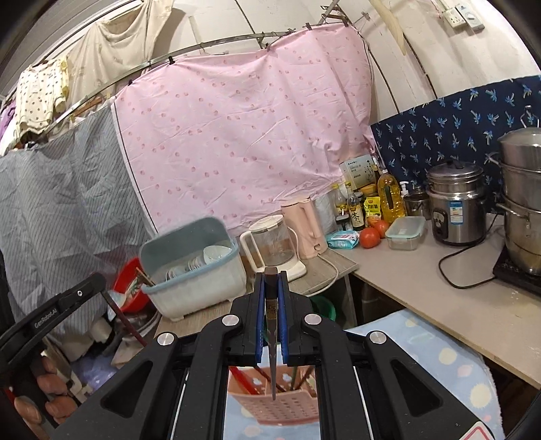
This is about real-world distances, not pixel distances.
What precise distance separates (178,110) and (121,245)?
0.709 metres

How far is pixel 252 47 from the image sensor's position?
2.926 feet

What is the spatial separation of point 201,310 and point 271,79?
1.137 metres

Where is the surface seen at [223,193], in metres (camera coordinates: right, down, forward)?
(-0.218, -0.153, 0.920)

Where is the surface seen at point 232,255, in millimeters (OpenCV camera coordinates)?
(-136, 94, 712)

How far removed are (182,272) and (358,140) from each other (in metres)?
1.144

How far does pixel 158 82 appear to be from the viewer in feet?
2.382

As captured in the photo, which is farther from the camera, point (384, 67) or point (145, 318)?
point (384, 67)

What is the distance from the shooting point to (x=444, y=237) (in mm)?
548

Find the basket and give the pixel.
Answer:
[268,400]

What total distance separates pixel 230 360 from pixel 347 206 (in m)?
1.061

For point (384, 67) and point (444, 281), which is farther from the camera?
point (384, 67)

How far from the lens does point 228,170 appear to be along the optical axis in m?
0.904

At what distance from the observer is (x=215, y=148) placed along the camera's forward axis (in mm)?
870

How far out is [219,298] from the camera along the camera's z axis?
72.9cm

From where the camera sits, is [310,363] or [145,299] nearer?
[310,363]

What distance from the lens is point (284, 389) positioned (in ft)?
1.001

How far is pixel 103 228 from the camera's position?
0.778 meters
